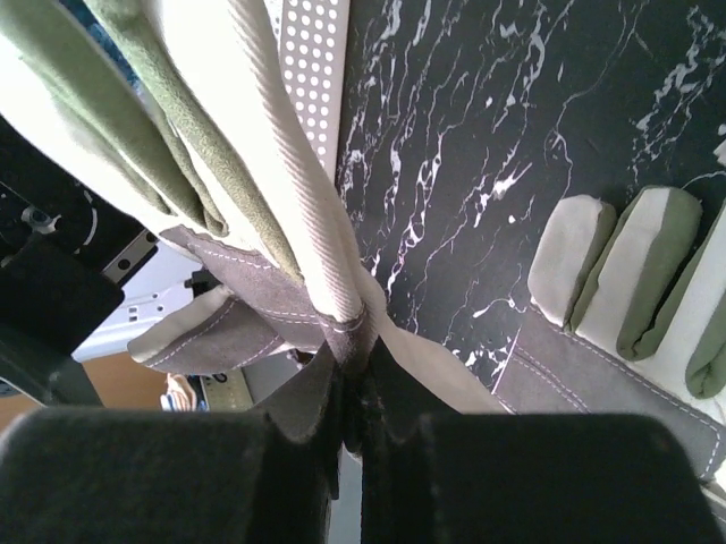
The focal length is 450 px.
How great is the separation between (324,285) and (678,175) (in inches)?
8.19

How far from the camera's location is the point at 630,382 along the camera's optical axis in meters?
0.23

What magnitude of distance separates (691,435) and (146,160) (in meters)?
0.26

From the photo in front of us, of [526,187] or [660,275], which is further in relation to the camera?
[526,187]

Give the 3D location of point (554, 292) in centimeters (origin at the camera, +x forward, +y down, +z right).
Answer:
(26.2, 1.0, 11.3)

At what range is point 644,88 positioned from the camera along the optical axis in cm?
23.1

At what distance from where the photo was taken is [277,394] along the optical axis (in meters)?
0.09

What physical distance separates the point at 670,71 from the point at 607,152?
46mm

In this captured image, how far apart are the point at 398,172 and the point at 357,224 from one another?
89 millimetres

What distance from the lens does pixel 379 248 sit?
45.6 cm

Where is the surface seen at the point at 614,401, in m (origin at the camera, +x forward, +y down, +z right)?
(0.241, 0.068, 0.137)

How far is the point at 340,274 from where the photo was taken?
99 millimetres

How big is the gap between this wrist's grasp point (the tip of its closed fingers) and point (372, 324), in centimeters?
3.8

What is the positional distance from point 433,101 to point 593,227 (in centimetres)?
19.8

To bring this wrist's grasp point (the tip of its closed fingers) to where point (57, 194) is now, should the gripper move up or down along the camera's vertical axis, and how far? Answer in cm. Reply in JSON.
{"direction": "up", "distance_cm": 5.7}

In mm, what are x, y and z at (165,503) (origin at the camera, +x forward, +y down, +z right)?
(29, 15, -13)

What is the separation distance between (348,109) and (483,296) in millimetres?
293

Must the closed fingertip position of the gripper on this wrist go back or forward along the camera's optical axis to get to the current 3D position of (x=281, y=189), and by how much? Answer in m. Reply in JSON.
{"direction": "back", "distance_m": 0.058}

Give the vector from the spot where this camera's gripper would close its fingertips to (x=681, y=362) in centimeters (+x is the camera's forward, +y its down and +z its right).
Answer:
(5.6, 2.0, 15.0)

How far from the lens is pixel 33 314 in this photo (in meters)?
0.21

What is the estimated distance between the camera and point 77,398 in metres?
0.18

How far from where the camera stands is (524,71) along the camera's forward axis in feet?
0.97

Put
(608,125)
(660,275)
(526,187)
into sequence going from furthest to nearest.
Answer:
(526,187) > (608,125) > (660,275)

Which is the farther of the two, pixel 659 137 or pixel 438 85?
pixel 438 85

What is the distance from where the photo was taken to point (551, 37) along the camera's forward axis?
0.28 m

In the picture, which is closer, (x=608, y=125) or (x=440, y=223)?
(x=608, y=125)

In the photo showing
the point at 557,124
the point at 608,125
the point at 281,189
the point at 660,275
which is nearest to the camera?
the point at 281,189
